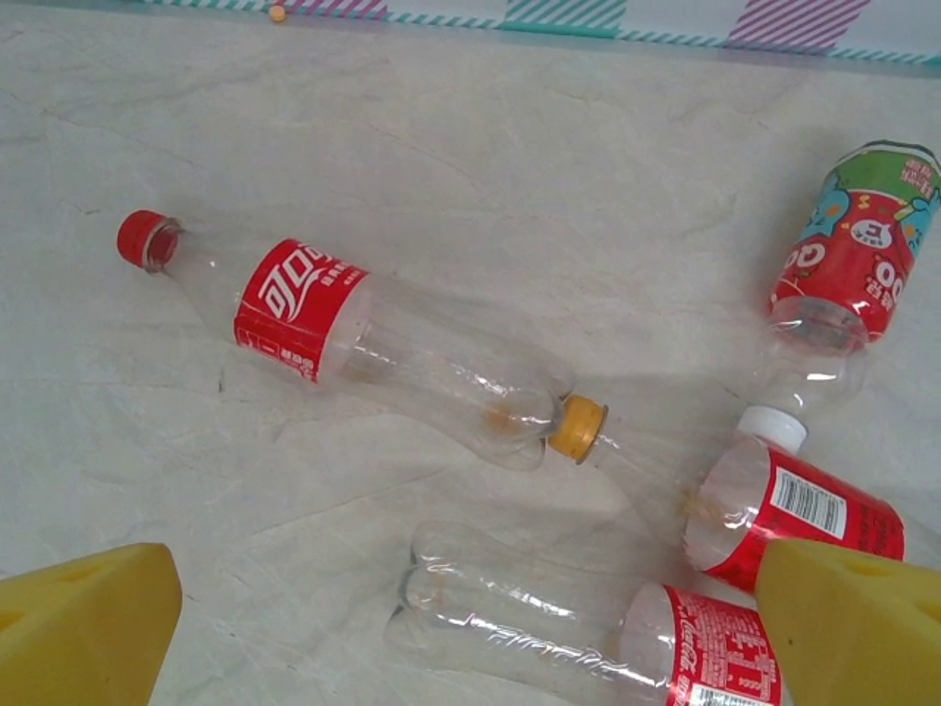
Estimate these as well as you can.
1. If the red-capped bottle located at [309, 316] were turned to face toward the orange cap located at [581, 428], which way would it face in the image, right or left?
Right
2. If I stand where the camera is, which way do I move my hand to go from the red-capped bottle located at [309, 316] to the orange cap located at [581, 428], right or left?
Right
